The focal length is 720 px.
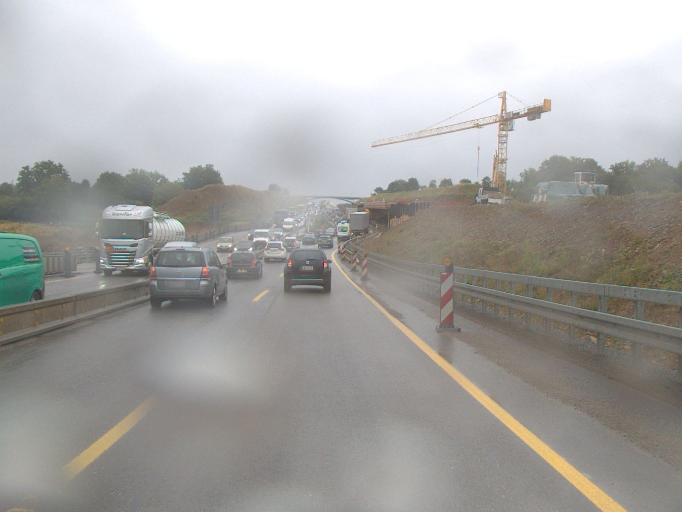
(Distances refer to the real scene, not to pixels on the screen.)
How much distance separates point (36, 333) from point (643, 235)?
72.7 feet

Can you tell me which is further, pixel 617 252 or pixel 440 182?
pixel 617 252

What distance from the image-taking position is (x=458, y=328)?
49.1 ft

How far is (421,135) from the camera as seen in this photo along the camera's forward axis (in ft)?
48.8

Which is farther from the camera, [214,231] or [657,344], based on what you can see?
[214,231]

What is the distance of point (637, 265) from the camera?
77.9ft

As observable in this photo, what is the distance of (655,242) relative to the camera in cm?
2583

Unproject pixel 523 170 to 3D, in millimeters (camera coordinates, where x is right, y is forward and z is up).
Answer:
(3740, 14737, 1669)

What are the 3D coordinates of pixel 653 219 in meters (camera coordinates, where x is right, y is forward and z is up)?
(12.32, 28.38, 1.37)

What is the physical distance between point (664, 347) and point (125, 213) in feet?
111

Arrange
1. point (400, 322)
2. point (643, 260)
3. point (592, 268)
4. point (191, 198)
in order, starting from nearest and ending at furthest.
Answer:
point (400, 322) → point (191, 198) → point (643, 260) → point (592, 268)

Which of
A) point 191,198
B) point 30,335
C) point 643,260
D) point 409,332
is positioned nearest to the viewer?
point 30,335

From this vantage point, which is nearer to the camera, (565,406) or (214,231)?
(565,406)

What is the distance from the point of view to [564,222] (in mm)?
38444

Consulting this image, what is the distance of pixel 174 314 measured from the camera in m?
18.6

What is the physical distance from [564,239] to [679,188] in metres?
6.80

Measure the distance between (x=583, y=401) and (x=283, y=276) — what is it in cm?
1931

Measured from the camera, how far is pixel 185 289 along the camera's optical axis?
1868 centimetres

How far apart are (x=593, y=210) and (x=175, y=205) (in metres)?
24.4

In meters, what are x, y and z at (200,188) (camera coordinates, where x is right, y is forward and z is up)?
(-3.69, 18.87, 1.69)

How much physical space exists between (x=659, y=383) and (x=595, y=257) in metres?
19.2

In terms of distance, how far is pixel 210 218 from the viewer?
746 inches

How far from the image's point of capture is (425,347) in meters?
12.1
